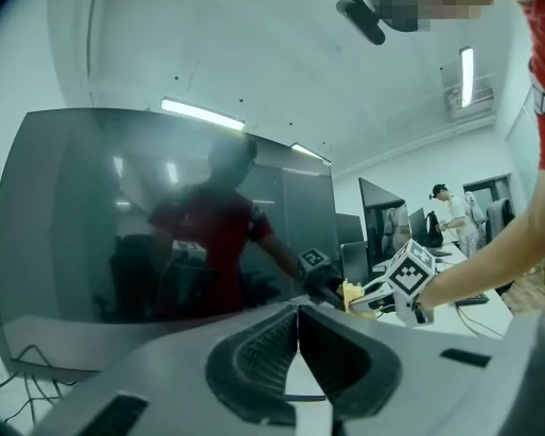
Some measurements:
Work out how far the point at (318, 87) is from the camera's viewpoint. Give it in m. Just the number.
2.136
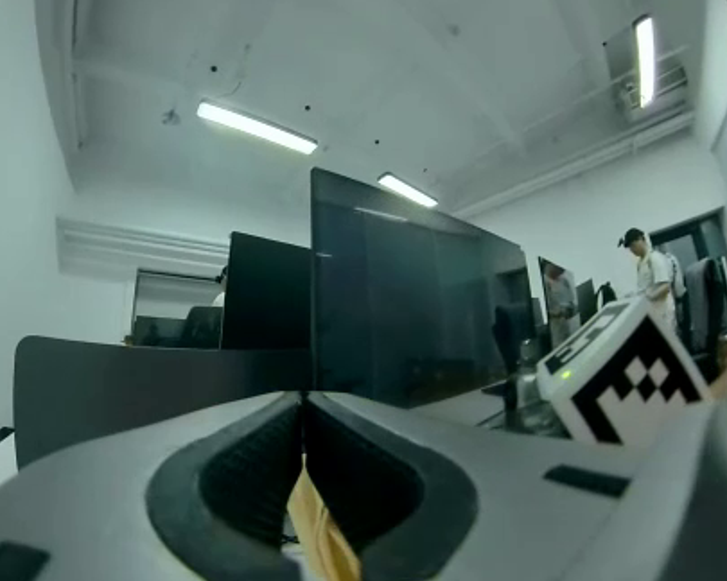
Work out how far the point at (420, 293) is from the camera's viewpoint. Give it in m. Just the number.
0.390
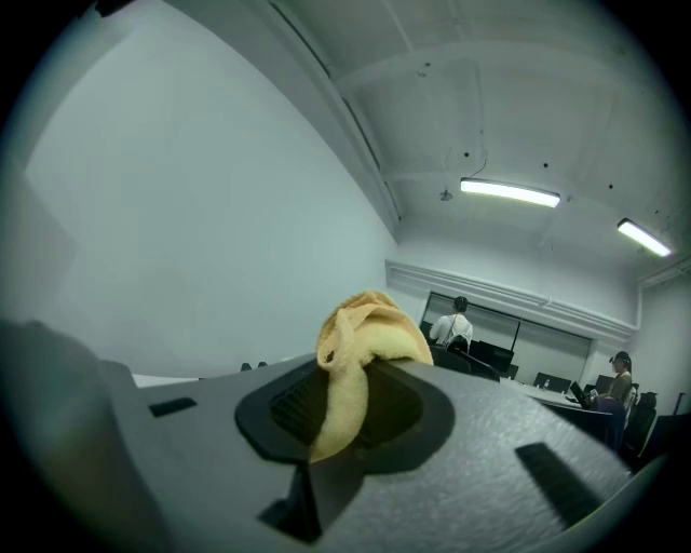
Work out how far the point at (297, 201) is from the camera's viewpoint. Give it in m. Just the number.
1.300
